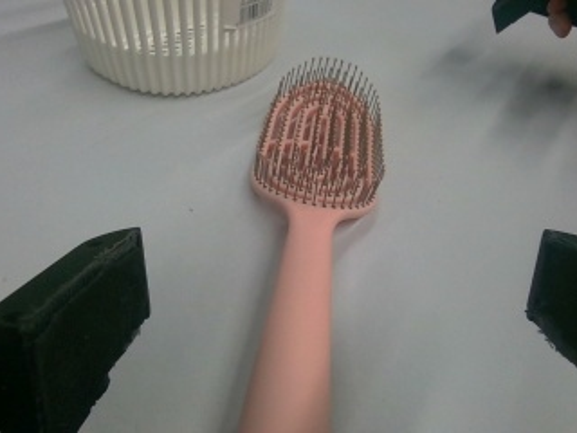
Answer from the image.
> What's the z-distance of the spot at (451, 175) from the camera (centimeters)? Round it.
26
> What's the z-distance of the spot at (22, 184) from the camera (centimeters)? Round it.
21
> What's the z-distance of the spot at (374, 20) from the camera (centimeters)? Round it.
41
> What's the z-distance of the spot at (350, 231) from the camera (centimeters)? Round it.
21
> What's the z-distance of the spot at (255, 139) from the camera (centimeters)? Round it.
25
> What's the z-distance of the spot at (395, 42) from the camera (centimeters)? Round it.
38
